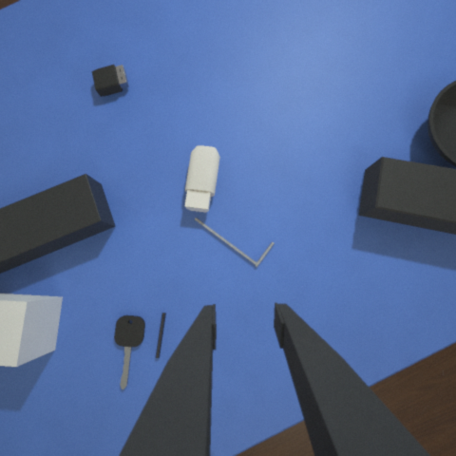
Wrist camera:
How far must the jaws travel forward to reach the level of the block at (27, 230)? Roughly is fine.
Approx. 4 in.
Distance the end effector must still advance to draw even with the block at (429, 197)? Roughly is fine.
Approx. 4 in.
how far ahead of the gripper tips is the key at (128, 340) along its axis
Roughly is fine.
Approx. 3 in.
How distant is the plug at (201, 178) from the gripper fingertips? Roughly is fine.
Approx. 5 in.
My fingers need to get to the plug at (109, 80). Left or right, up or down, forward or back, by how much each? Roughly is fine.
Left 5 in, up 5 in, forward 7 in.
